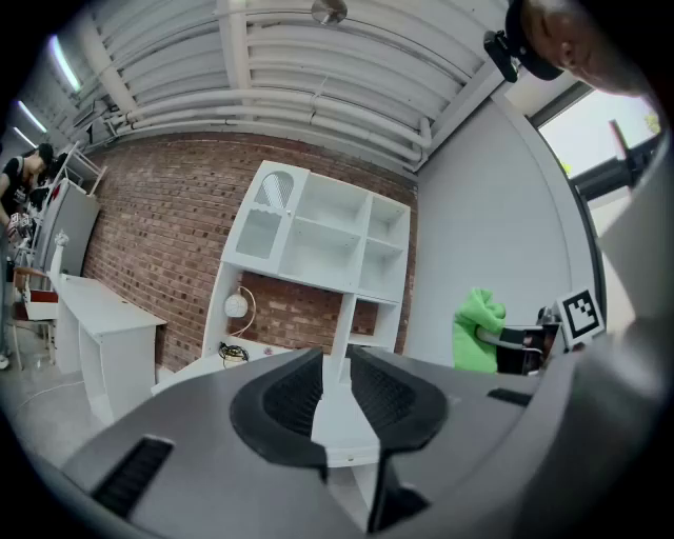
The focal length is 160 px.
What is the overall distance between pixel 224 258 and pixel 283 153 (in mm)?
1128

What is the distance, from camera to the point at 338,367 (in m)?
0.780

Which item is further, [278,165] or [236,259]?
[278,165]

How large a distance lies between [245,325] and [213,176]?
1266mm

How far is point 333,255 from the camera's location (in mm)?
1090

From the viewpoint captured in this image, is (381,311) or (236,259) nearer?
(236,259)

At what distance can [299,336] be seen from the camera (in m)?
1.025

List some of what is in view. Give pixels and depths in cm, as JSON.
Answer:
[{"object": "cloth", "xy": [473, 351], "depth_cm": 18.9}]

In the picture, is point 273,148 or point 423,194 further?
point 423,194

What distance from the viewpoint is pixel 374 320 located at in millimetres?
1152

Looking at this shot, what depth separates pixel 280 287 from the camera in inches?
41.23

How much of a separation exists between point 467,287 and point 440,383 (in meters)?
1.075

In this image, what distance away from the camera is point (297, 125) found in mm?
1132

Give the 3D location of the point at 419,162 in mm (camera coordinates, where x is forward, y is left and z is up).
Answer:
(1213, -770, 984)

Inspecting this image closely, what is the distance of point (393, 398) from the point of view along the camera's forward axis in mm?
65

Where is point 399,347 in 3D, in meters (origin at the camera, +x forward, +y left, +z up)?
(1.158, -0.511, -0.642)

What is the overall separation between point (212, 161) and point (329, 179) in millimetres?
1170

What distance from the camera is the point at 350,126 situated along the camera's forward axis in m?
1.048
